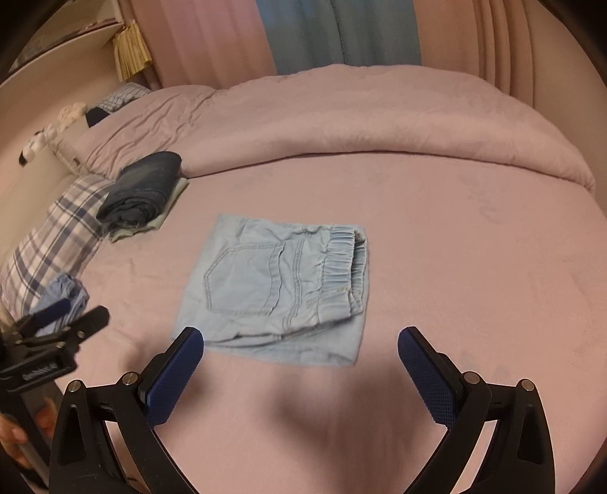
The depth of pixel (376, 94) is 50.2 centimeters.
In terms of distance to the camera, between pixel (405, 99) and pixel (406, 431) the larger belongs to pixel (405, 99).
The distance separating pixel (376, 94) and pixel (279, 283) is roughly 57.9 centimeters.
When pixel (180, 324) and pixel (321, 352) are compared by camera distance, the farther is pixel (180, 324).
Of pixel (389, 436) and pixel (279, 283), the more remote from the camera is pixel (279, 283).
